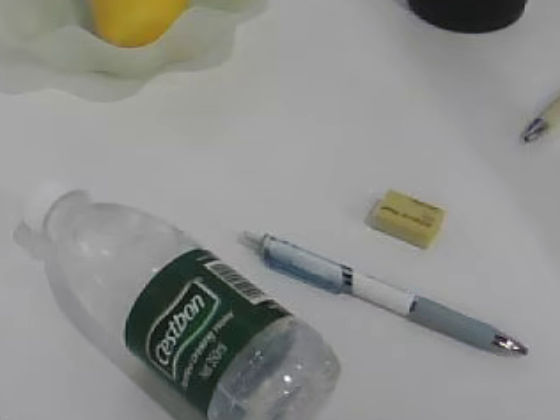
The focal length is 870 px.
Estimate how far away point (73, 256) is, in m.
0.457
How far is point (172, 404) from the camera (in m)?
0.398
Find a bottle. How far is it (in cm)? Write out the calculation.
Location: (245, 362)
Endpoints: (137, 356), (212, 255)
Size in pixels = sqrt((212 - 137)^2 + (356 - 255)^2) = 126 px
Real size ≈ 5.6 cm
Distance = focal length * real size / size in pixels = 870 * 5.6 / 126 = 38.7 cm
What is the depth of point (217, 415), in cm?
36.0
